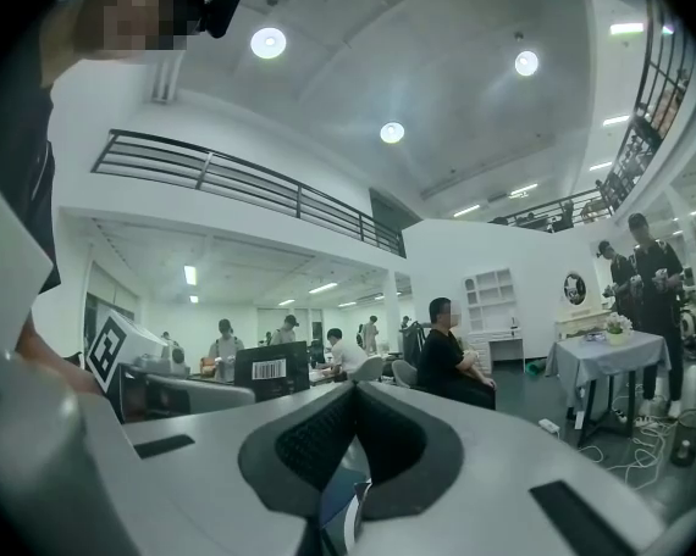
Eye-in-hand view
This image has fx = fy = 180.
Question: What margin of depth does the point at column 412, row 251 have over the point at column 198, row 165?
Answer: 9.0 ft

Question: What's the camera depth reading for the point at column 362, row 170?
Answer: 17.9 ft

Question: What is the depth value of the point at column 203, row 276?
Answer: 13.3 ft

Question: I wonder if the point at column 241, row 140 is further away from the camera than the point at column 507, row 177.
Answer: no

Question: What distance is the point at column 438, row 131 from the camera at?
Answer: 14.8 ft

